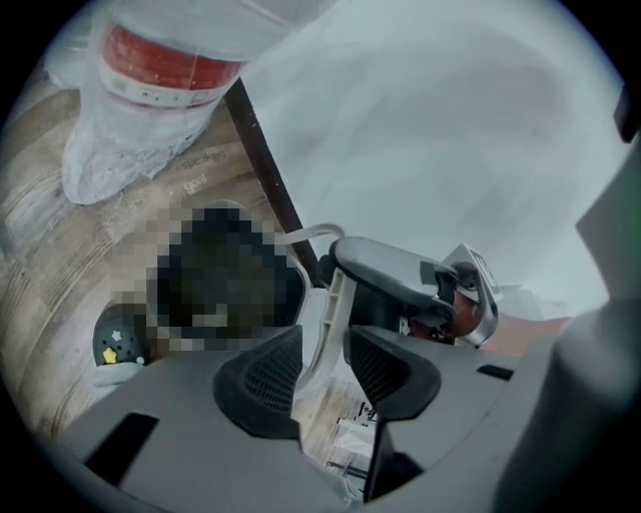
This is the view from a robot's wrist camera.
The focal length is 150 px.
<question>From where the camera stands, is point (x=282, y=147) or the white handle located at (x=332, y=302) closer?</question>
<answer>the white handle located at (x=332, y=302)</answer>
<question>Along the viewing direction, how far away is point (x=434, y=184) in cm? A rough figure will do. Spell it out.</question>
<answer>twenty-seven centimetres</answer>
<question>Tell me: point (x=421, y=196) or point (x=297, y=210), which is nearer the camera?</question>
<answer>point (x=421, y=196)</answer>
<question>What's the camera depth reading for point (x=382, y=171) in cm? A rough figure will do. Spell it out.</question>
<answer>thirty centimetres</answer>
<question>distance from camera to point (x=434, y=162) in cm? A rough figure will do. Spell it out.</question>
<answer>twenty-five centimetres</answer>
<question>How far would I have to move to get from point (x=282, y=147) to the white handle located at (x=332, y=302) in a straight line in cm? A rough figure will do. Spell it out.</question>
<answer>forty-one centimetres</answer>
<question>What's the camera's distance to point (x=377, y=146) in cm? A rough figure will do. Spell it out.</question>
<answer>twenty-seven centimetres</answer>
